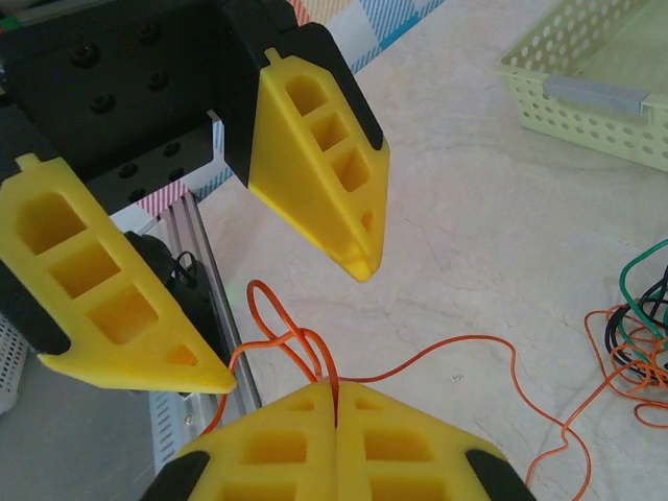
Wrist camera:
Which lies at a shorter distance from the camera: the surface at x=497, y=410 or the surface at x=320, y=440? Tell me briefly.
The surface at x=320, y=440 sits closer.
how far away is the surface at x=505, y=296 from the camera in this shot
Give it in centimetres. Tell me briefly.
Around 33.8 cm.
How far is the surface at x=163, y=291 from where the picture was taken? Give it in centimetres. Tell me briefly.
Its depth is about 8.9 cm.
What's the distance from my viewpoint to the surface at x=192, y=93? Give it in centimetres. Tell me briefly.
I'd estimate 12.7 cm.
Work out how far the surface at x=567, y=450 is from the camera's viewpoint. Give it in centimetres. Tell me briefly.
26.0 cm.
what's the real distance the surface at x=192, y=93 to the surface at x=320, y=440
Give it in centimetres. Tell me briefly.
I'd say 10.8 cm.
